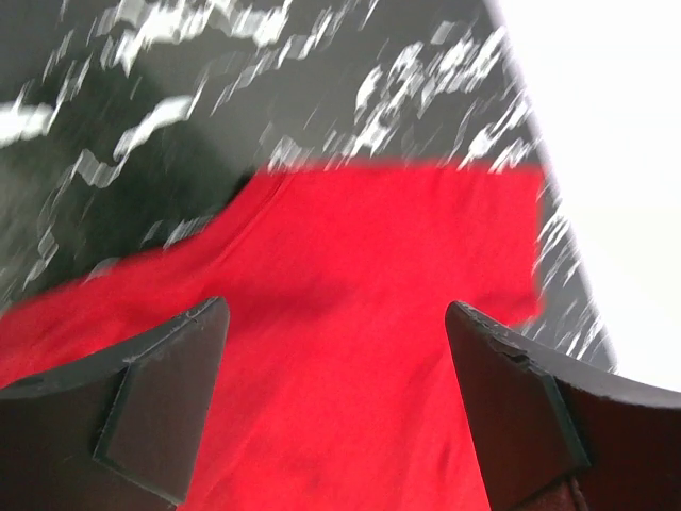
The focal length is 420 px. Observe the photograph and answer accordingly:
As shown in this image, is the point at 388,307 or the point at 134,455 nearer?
the point at 134,455

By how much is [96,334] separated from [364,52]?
275mm

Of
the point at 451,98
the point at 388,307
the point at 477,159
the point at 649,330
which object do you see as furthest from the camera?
the point at 649,330

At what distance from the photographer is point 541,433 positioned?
0.269 ft

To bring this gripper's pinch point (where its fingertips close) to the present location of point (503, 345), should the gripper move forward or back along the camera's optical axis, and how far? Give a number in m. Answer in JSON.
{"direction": "back", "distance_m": 0.047}

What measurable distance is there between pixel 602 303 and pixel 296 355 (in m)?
0.517

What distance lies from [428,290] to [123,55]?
298 mm

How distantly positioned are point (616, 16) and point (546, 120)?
123mm

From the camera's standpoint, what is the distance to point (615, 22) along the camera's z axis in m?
0.357

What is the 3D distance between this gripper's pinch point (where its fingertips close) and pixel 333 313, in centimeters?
18.2

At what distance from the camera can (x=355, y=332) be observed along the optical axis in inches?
13.61

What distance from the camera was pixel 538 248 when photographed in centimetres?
51.1

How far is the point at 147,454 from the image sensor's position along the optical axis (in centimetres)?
9.0

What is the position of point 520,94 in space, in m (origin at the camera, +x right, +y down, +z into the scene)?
(0.198, -0.183, 0.457)

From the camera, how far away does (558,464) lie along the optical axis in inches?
2.98

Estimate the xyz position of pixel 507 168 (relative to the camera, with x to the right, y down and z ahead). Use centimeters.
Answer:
(18.2, -10.0, 45.5)

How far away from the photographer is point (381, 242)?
0.353 m

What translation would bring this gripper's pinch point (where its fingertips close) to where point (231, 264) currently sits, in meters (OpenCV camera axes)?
(-0.071, -0.016, 0.125)

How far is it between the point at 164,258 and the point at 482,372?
201 mm

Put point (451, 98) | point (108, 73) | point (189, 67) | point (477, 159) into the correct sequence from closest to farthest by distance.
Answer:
point (108, 73) → point (189, 67) → point (451, 98) → point (477, 159)

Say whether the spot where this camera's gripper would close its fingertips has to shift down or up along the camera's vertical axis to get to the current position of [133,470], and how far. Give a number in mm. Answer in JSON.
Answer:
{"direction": "down", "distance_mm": 24}

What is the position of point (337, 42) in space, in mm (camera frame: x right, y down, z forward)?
(-3, -164, 311)

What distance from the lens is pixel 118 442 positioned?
0.255 ft

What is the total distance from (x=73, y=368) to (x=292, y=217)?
0.738 ft

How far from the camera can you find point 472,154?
41.8cm

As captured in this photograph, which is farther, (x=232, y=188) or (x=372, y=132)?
(x=372, y=132)

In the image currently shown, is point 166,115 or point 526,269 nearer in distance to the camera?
point 166,115
